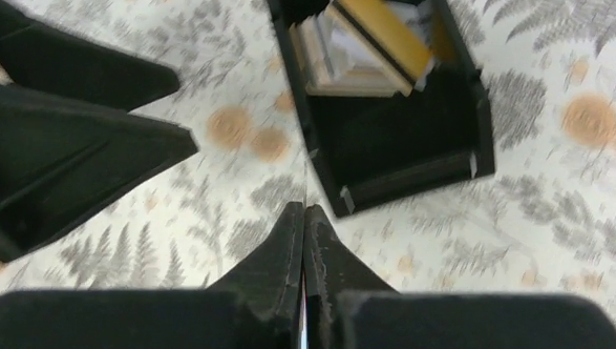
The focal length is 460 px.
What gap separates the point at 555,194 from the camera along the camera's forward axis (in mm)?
335

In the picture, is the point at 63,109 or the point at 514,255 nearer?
the point at 63,109

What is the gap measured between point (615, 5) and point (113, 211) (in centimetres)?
45.0

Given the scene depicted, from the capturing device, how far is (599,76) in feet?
1.126

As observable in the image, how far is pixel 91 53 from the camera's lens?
0.748 feet

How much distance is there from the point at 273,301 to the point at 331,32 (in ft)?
0.897

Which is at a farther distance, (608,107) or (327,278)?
(608,107)

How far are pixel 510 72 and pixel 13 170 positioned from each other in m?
0.340

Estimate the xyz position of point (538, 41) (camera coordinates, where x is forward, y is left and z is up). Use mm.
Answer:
(357, -184, 106)

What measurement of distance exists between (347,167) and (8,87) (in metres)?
0.252

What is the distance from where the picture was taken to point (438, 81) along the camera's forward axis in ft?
1.141

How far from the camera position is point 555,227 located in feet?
1.088

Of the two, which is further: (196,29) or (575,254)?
(196,29)

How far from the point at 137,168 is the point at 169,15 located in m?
0.289

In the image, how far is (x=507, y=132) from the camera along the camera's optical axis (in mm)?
350

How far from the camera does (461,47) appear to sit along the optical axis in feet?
0.937

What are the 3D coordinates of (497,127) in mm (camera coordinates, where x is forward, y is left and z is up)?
(352, -148, 36)

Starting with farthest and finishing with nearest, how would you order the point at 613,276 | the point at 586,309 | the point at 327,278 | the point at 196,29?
the point at 196,29, the point at 613,276, the point at 327,278, the point at 586,309

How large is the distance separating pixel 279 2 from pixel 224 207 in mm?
171

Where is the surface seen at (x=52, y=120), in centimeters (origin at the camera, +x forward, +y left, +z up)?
(16.5, 9.4, 2.0)

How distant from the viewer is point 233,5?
0.416 metres

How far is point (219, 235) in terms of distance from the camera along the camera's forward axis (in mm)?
380

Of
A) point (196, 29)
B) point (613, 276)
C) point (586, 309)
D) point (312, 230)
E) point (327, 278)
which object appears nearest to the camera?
point (586, 309)
